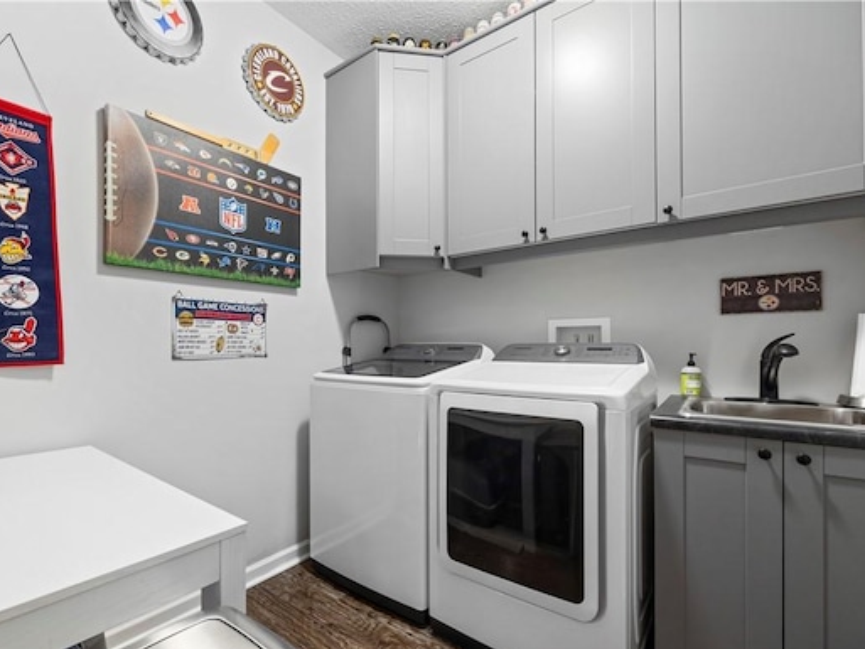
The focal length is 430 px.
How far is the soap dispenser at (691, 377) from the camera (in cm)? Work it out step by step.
Edge pixels: (692, 352), (691, 397)
True size ≈ 18.6 cm
Size in pixels = sqrt((692 - 691)^2 + (397 - 352)^2) = 45 px
Depth = focal length * true size / size in pixels = 430 * 18.6 / 45 = 177.7 cm
